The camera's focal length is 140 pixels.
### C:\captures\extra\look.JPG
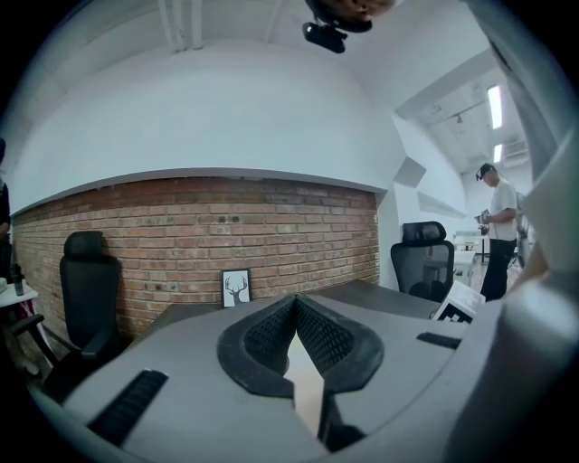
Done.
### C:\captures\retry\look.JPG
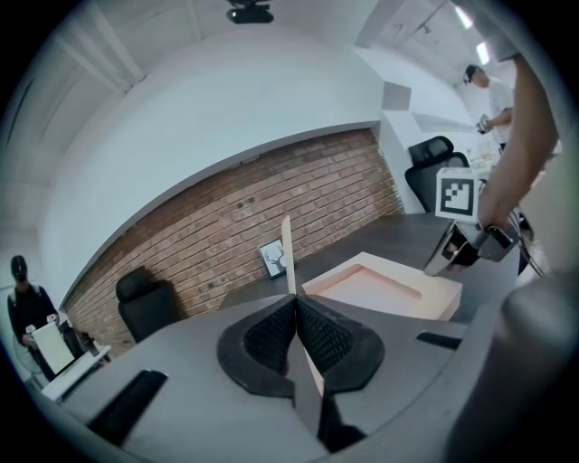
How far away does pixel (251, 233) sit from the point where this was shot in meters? 0.761 meters
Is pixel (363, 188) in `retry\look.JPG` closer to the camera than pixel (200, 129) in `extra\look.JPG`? no
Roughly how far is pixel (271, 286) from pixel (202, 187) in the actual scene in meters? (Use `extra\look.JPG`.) 0.665 meters
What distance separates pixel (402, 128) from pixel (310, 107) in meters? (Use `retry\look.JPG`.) 0.694 meters
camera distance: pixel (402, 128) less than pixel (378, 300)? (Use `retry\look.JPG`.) no
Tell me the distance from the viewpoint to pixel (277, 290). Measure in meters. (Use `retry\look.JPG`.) 0.565 meters
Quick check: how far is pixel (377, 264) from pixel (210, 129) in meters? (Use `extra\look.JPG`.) 1.439 meters
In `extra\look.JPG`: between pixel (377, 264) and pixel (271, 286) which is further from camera pixel (377, 264)
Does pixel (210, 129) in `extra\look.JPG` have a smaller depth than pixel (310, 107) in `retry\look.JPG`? yes
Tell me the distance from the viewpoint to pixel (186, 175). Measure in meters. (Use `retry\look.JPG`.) 0.569 meters
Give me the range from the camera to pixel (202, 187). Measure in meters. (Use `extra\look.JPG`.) 0.643 meters
